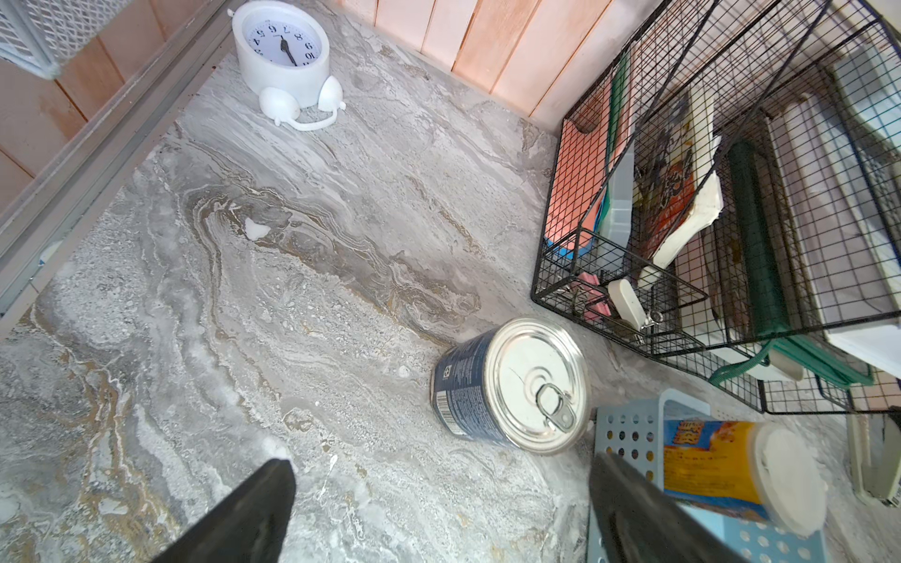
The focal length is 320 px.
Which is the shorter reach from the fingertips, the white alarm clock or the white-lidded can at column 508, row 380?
the white-lidded can
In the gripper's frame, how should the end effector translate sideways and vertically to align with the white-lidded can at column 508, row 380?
4.3 cm right, 5.7 cm down
